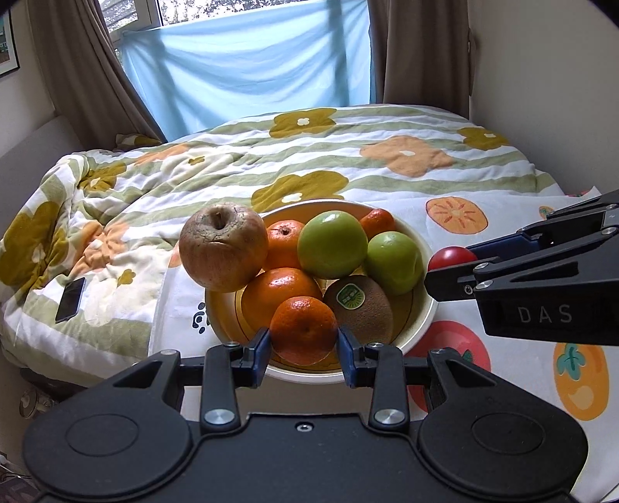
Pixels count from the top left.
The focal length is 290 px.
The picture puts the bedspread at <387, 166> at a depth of 75 centimetres.
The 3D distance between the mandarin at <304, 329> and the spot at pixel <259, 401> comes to 10 centimetres.
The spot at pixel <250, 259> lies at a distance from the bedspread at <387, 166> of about 67 centimetres.
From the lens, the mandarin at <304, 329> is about 13 centimetres away.
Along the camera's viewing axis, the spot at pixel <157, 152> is 101 centimetres out.
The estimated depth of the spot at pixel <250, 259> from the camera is 20 centimetres.
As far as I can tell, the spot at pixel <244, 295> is 21 centimetres from the camera.
